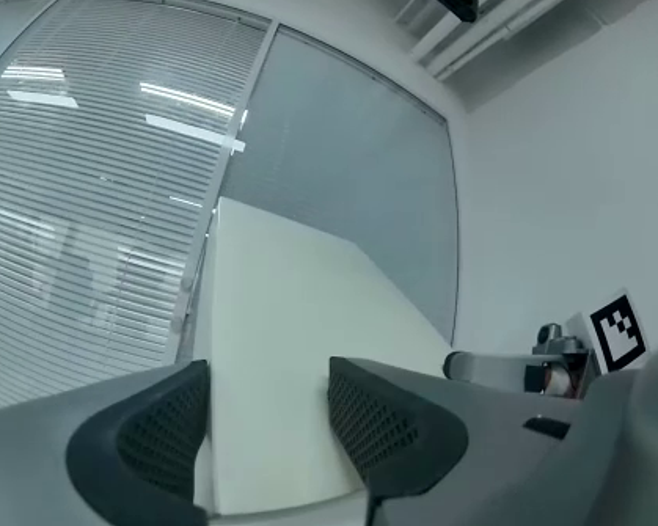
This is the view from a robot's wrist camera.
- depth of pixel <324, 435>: 3.7 in
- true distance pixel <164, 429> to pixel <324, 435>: 2.6 in
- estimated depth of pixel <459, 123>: 57.7 in
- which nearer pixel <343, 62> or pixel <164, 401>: pixel <164, 401>
